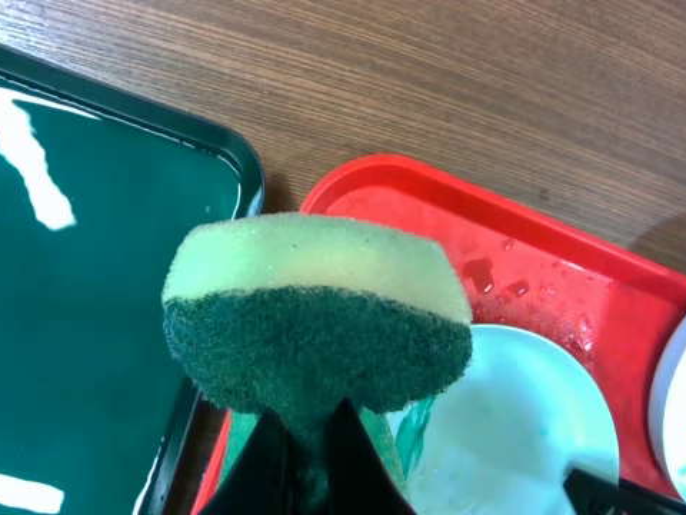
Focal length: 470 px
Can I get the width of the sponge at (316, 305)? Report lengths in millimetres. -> 50mm
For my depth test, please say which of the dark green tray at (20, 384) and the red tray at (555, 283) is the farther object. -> the red tray
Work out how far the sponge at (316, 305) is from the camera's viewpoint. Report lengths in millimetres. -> 77mm
